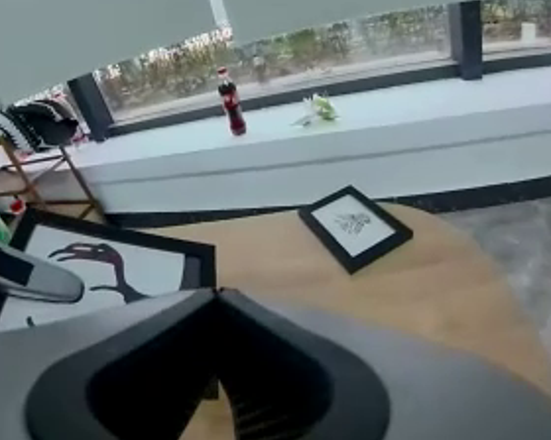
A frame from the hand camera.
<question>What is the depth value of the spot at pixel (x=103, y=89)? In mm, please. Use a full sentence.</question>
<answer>The z-distance from the camera to the spot at pixel (x=103, y=89) is 1264 mm.</answer>
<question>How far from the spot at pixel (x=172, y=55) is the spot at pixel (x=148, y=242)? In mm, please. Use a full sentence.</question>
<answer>The 3D distance between the spot at pixel (x=148, y=242) and the spot at pixel (x=172, y=55) comes to 1169 mm.</answer>
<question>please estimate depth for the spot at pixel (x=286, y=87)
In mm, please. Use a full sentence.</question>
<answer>The distance from the camera to the spot at pixel (x=286, y=87) is 1127 mm.</answer>
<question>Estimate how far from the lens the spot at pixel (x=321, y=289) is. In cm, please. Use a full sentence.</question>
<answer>The distance between the lens and the spot at pixel (x=321, y=289) is 42 cm.</answer>
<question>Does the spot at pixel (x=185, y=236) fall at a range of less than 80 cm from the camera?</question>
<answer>Yes</answer>
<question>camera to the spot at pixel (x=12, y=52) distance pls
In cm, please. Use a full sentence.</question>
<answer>The estimated depth of the spot at pixel (x=12, y=52) from the camera is 96 cm.</answer>
